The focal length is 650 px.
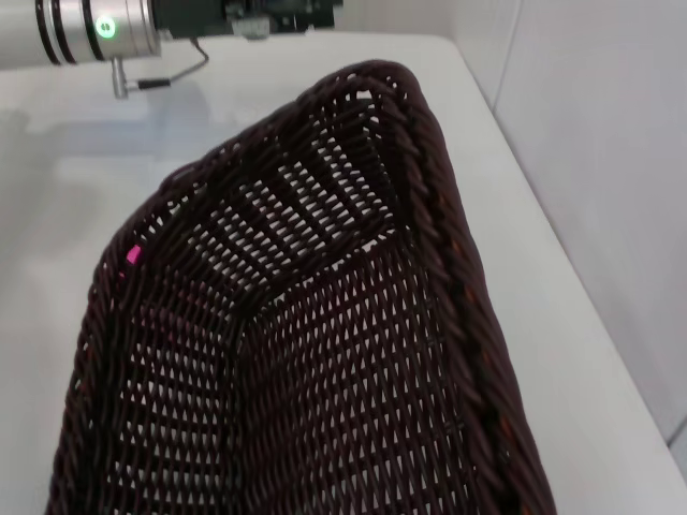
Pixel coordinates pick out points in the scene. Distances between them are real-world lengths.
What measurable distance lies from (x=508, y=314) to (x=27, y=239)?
0.394 meters

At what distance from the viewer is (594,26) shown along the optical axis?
0.503 metres

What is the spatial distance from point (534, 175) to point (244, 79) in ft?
1.143

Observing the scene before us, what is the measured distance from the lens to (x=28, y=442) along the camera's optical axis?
0.412 meters

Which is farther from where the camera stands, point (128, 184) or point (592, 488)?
point (128, 184)

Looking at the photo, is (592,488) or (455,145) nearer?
(592,488)

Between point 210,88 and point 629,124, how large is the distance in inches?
17.95

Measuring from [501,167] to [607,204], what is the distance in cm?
17.5

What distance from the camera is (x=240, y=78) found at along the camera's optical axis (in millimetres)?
752

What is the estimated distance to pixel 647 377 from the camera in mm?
451

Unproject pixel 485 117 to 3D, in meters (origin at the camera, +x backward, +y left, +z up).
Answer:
(-0.726, -0.150, 0.158)

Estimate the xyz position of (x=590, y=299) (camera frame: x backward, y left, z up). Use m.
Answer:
(-0.519, -0.190, -0.032)

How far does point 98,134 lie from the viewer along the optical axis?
652mm

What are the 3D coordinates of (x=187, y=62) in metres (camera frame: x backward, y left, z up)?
(-0.774, 0.193, 0.232)

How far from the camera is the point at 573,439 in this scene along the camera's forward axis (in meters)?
0.430

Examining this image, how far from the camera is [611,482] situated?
0.412 m

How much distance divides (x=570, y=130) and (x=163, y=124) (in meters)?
0.398

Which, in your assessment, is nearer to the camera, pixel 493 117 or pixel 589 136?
pixel 589 136

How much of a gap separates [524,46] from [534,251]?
21.1 cm

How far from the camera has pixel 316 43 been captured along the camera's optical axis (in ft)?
2.721

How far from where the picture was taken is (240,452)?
1.331ft
